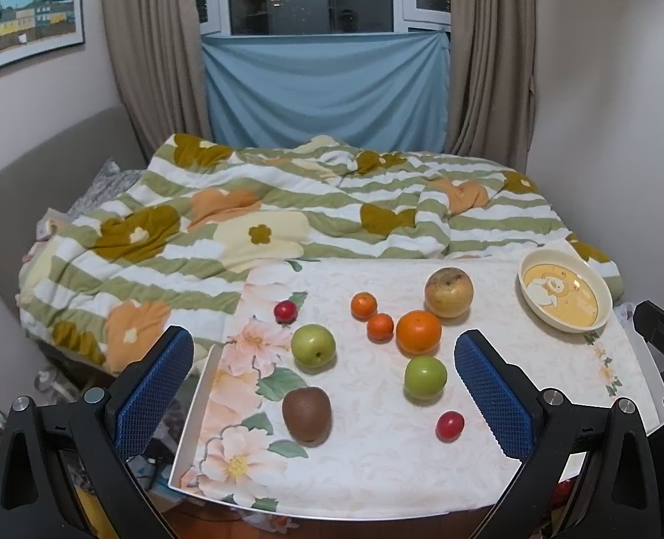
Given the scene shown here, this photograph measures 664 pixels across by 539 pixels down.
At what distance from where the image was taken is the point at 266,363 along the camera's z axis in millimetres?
388

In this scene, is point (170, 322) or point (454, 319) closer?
point (454, 319)

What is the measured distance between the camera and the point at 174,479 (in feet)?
0.796

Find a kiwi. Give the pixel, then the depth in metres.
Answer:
(306, 415), 0.298 metres

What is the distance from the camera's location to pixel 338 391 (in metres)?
0.357

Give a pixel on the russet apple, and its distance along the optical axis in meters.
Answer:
[449, 292], 0.397 meters

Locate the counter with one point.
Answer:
[378, 476]

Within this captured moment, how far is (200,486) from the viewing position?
0.248 metres

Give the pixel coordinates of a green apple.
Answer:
(424,376)

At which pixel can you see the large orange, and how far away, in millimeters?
(418,332), 368 millimeters

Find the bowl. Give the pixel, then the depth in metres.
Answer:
[564, 297], 0.428 metres

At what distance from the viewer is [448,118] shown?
1.411 meters

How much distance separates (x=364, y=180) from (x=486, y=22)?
98.7 cm

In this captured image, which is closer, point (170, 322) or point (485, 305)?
point (485, 305)

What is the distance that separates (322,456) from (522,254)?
1.713 feet

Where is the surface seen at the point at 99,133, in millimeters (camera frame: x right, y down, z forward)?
(-1122, -624, 1071)

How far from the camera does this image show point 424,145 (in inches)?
63.39

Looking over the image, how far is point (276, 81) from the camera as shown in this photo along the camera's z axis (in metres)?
1.382

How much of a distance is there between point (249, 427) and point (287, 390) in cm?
6.8

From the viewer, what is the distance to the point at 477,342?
10.0 centimetres

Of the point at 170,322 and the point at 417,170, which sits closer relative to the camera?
the point at 170,322

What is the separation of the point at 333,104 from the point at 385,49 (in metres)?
0.412

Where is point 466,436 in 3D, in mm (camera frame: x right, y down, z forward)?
(154, 195, 296)
